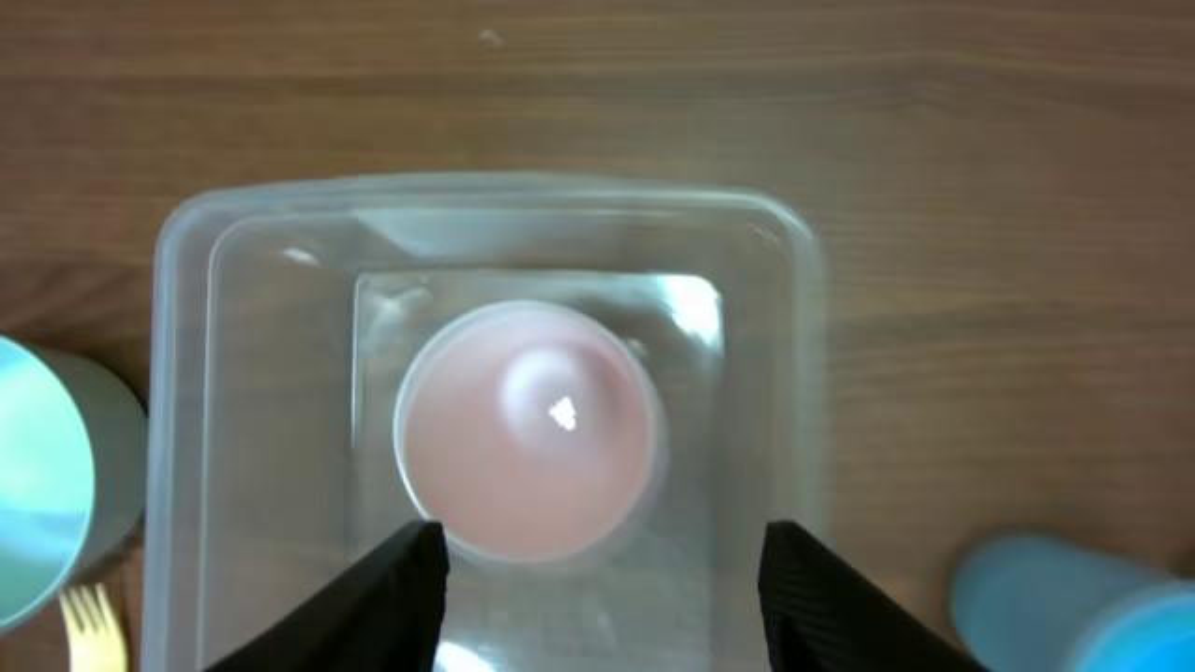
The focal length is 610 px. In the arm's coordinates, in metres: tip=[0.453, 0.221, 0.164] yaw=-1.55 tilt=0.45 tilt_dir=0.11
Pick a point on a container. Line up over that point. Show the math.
Container: pixel (318, 271)
Where the gripper would land: (604, 461)
Offset right in the image ~ -0.112 m
Offset up in the image ~ 0.060 m
Image right, in the arm's axes = (cos(yaw), sin(yaw)) = (cos(-1.55), sin(-1.55)) = (0.021, -1.000)
Image up, in the arm's axes = (-sin(yaw), cos(yaw)) = (1.000, 0.021)
Move = offset right * image right + offset up * image up = -0.112 * (0.021, -1.000) + 0.060 * (1.000, 0.021) = (0.058, 0.113) m
New position = tip + move = (0.453, 0.221) + (0.058, 0.113) = (0.511, 0.334) m
Length of the move = sqrt(0.058**2 + 0.113**2) = 0.127 m
Lined up before moving (within 0.02 m)? 0.127 >= 0.02, so no
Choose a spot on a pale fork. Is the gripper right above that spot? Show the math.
Pale fork: pixel (94, 626)
Where the gripper would land: (604, 461)
Offset right in the image ~ -0.230 m
Offset up in the image ~ -0.095 m
Image right, in the arm's axes = (cos(yaw), sin(yaw)) = (cos(-1.55), sin(-1.55)) = (0.021, -1.000)
Image up, in the arm's axes = (-sin(yaw), cos(yaw)) = (1.000, 0.021)
Move = offset right * image right + offset up * image up = -0.230 * (0.021, -1.000) + (-0.095) * (1.000, 0.021) = (-0.100, 0.228) m
New position = tip + move = (0.453, 0.221) + (-0.100, 0.228) = (0.353, 0.449) m
Length of the move = sqrt((-0.100)**2 + 0.228**2) = 0.249 m
Lined up (within 0.02 m)? 0.249 >= 0.02, so no
